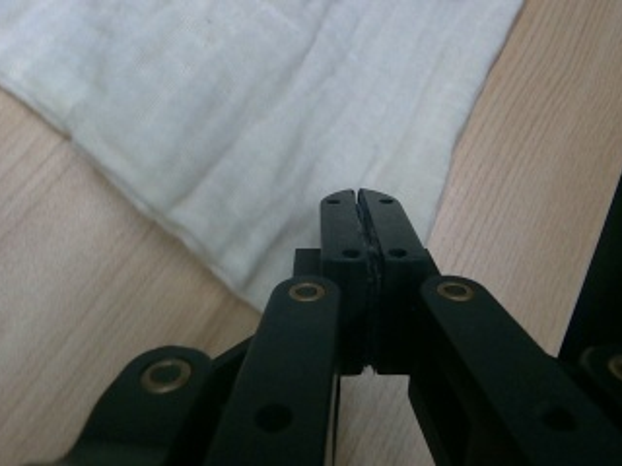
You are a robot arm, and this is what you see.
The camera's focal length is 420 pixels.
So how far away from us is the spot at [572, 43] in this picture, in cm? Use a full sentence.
The spot at [572, 43] sits 14.6 centimeters from the camera.

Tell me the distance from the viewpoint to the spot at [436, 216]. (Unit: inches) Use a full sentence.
From the lens, the spot at [436, 216] is about 4.7 inches away.

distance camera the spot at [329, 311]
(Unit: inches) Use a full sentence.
The spot at [329, 311] appears at a camera distance of 2.7 inches.

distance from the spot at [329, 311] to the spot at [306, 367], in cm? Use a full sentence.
The direct distance between the spot at [329, 311] and the spot at [306, 367] works out to 1.4 centimeters.

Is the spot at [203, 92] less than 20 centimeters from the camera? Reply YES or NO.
YES

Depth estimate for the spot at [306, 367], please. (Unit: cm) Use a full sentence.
Along the camera's viewing axis, the spot at [306, 367] is 5.6 centimeters out.

